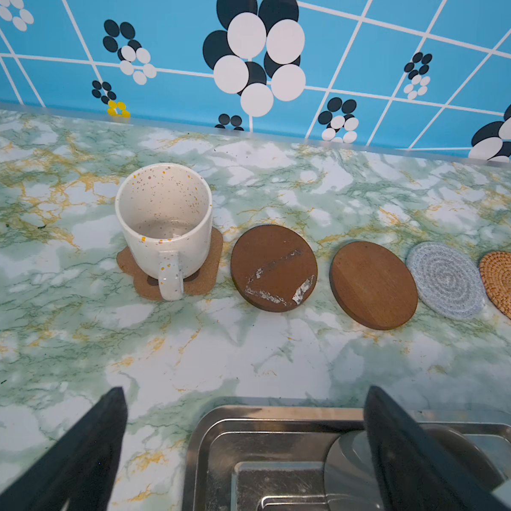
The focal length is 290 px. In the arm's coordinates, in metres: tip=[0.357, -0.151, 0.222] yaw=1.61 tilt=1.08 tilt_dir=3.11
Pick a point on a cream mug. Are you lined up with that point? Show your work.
Cream mug: at (165, 196)
Spot straight below the gripper: (211, 434)
Gap right in the picture ≈ -0.067 m
Gap up in the picture ≈ 0.212 m
Picture right, in the arm's axes = (cos(yaw), sin(yaw)) = (cos(1.61), sin(1.61)) = (-0.039, 0.999)
Picture up, in the arm's axes = (-sin(yaw), cos(yaw)) = (-0.999, -0.039)
Move = gap right × picture right + gap up × picture up = -0.067 × (-0.039, 0.999) + 0.212 × (-0.999, -0.039) = (-0.209, -0.075) m
Goal = tip + move = (0.357, -0.151) + (-0.209, -0.075) = (0.148, -0.226) m
Distance to move = √((-0.209)² + (-0.075)²) = 0.222 m
Lined up (within 0.02 m)? 0.222 ≥ 0.02, so no
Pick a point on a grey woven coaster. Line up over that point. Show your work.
Grey woven coaster: at (446, 272)
Spot straight below the gripper: (211, 434)
Gap right in the picture ≈ 0.303 m
Gap up in the picture ≈ 0.169 m
Picture right, in the arm's axes = (cos(yaw), sin(yaw)) = (cos(1.61), sin(1.61)) = (-0.039, 0.999)
Picture up, in the arm's axes = (-sin(yaw), cos(yaw)) = (-0.999, -0.039)
Move = gap right × picture right + gap up × picture up = 0.303 × (-0.039, 0.999) + 0.169 × (-0.999, -0.039) = (-0.181, 0.296) m
Goal = tip + move = (0.357, -0.151) + (-0.181, 0.296) = (0.176, 0.145) m
Distance to move = √((-0.181)² + 0.296²) = 0.347 m
Lined up already (within 0.02 m)? 0.347 ≥ 0.02, so no
